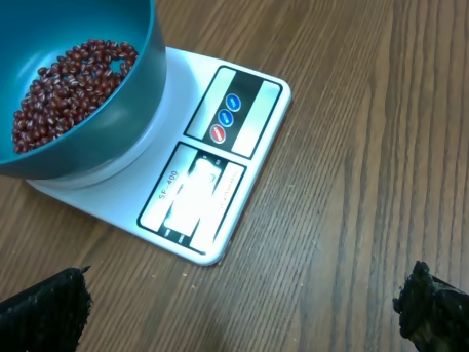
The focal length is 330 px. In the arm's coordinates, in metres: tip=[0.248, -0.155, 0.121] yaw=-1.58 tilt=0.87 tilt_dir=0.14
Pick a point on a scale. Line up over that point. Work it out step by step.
Scale: at (220, 169)
Going straight down, the gripper lands at: (286, 302)
Error right in the picture ≈ -0.043 m
Error up in the picture ≈ 0.089 m
Picture right, in the arm's axes = (cos(yaw), sin(yaw)) = (cos(-1.58), sin(-1.58)) = (-0.009, -1.000)
Picture up, in the arm's axes = (-sin(yaw), cos(yaw)) = (1.000, -0.009)
Move = error right × picture right + error up × picture up = -0.043 × (-0.009, -1.000) + 0.089 × (1.000, -0.009) = (0.089, 0.042) m
New position = tip + move = (0.248, -0.155) + (0.089, 0.042) = (0.337, -0.113) m
Length of the move = √(0.089² + 0.042²) = 0.098 m
Lined up already (within 0.02 m)? 0.098 ≥ 0.02, so no
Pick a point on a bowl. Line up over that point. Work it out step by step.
Bowl: at (132, 107)
Going straight down, the gripper lands at: (286, 302)
Error right in the picture ≈ -0.077 m
Error up in the picture ≈ 0.101 m
Picture right, in the arm's axes = (cos(yaw), sin(yaw)) = (cos(-1.58), sin(-1.58)) = (-0.009, -1.000)
Picture up, in the arm's axes = (-sin(yaw), cos(yaw)) = (1.000, -0.009)
Move = error right × picture right + error up × picture up = -0.077 × (-0.009, -1.000) + 0.101 × (1.000, -0.009) = (0.102, 0.076) m
New position = tip + move = (0.248, -0.155) + (0.102, 0.076) = (0.350, -0.079) m
Length of the move = √(0.102² + 0.076²) = 0.127 m
Lined up already (within 0.02 m)? 0.127 ≥ 0.02, so no
